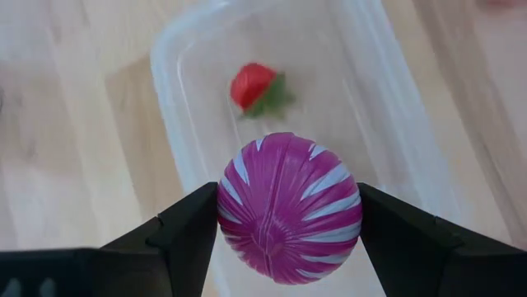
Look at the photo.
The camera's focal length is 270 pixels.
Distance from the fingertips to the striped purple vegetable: 3 centimeters.
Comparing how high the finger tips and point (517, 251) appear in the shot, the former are higher.
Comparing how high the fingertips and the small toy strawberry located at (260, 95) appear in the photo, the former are lower.
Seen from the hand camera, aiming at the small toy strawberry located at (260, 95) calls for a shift up.
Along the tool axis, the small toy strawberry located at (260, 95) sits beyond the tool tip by 7 centimeters.
